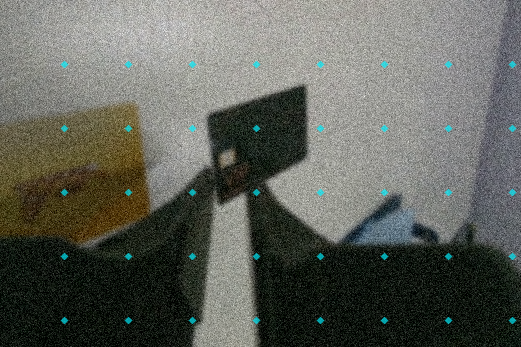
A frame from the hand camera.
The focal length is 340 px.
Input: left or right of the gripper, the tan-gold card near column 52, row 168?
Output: Left.
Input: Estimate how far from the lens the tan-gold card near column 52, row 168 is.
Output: 12.5 centimeters.
